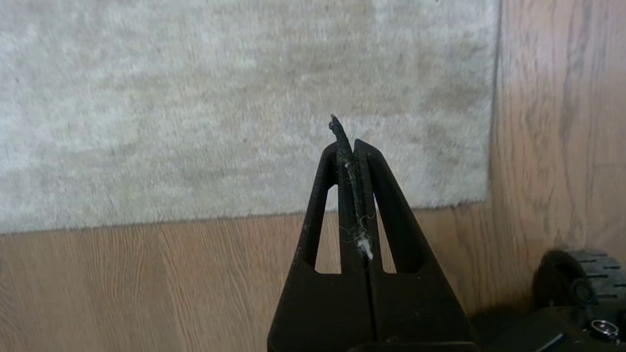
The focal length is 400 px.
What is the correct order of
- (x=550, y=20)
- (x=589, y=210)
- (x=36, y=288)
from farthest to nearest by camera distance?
(x=36, y=288) > (x=589, y=210) > (x=550, y=20)

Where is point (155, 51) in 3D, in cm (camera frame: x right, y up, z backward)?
(-20.7, 16.4, -51.7)

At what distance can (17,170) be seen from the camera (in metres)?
0.573

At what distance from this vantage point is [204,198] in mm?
566

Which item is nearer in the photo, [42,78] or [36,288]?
[42,78]

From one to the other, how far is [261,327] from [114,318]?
0.238 m

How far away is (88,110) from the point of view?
0.542 metres

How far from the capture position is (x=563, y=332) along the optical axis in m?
0.371

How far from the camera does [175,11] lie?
50.4 cm

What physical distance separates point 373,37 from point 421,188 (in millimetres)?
209

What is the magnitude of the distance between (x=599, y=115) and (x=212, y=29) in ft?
1.743

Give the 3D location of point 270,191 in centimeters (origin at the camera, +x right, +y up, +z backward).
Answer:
(-6.0, -2.1, -55.9)

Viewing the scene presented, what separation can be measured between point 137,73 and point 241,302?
36.6cm

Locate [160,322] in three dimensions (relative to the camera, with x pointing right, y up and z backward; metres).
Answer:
(-0.244, -0.234, -0.632)

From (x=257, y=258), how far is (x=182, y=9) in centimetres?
35.9

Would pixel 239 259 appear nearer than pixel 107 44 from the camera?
No

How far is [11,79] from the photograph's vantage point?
1.762 ft

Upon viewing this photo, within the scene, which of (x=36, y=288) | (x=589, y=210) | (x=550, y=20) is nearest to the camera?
(x=550, y=20)

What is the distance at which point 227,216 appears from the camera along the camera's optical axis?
0.573m

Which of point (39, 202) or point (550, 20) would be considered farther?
point (39, 202)

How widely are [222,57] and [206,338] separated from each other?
43.6cm

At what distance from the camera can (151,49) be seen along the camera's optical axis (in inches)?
20.36

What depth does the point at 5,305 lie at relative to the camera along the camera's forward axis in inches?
25.24
